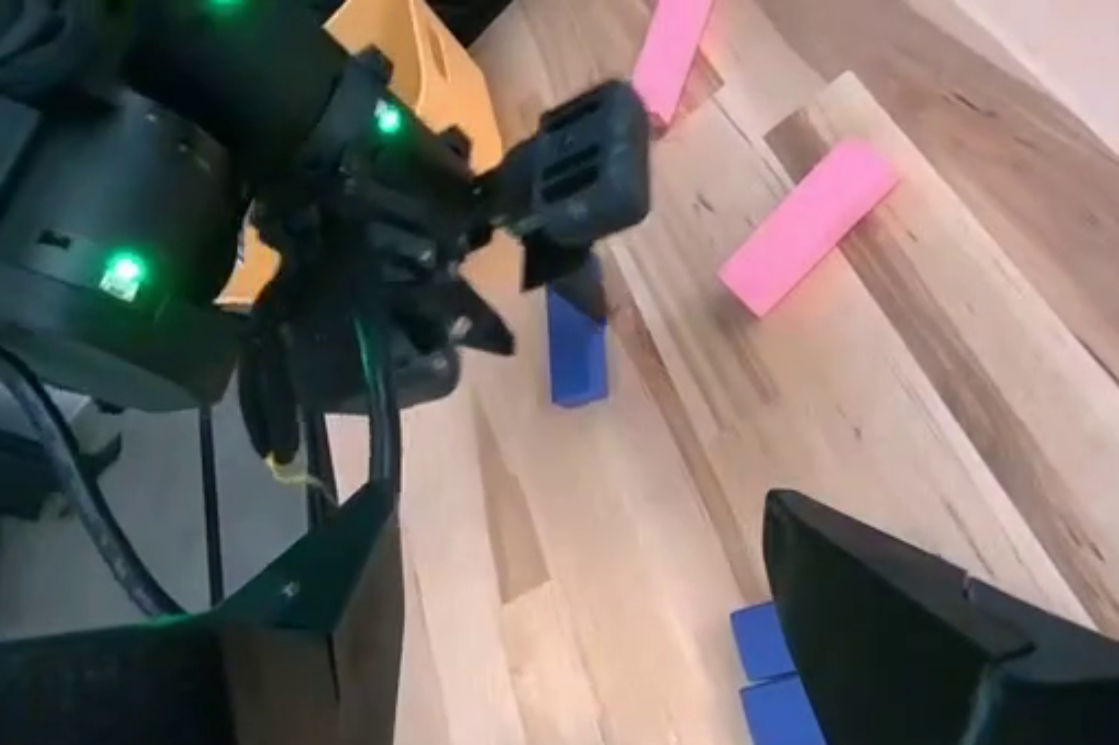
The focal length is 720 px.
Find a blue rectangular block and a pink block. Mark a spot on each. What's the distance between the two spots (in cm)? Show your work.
Blue rectangular block: pixel (577, 332), depth ≈ 34.8 cm
Pink block: pixel (849, 183), depth ≈ 27.8 cm
Gap across the image ≈ 11.8 cm
Depth gap = 34.8 − 27.8 = 7.0 cm
Total distance = √(gap across the image² + depth gap²) = √(11.8² + 7.0²) = 13.7 cm
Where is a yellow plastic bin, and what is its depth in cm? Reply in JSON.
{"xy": [438, 80], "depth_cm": 37.3}
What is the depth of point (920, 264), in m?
0.268
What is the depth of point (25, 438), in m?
2.723
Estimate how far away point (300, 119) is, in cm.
21.1
